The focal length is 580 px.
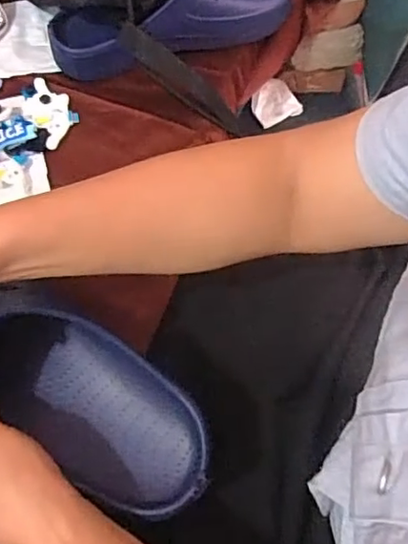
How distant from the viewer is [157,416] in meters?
0.414

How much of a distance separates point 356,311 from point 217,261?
16.7 cm

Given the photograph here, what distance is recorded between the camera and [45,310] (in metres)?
0.373

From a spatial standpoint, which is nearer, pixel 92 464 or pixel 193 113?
pixel 92 464

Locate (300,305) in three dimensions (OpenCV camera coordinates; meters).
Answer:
(0.086, 0.028, 0.533)

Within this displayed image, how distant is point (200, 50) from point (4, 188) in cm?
25.6

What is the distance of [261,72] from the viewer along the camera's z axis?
2.186 feet

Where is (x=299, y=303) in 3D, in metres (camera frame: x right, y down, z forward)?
(0.086, 0.025, 0.533)

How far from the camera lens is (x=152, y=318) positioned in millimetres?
493

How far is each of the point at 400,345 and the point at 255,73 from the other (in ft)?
1.462

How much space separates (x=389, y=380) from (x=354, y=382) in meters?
0.202

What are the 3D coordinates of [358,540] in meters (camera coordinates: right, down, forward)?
(0.074, 0.127, 0.303)

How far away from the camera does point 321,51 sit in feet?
2.409

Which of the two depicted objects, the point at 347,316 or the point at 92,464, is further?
the point at 347,316

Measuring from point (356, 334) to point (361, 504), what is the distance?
22.9cm

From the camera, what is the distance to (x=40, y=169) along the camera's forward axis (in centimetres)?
52.9

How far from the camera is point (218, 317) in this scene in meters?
0.538

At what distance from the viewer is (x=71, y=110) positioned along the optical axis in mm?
558

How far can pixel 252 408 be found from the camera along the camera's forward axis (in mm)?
507

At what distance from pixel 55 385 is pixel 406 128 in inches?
11.40
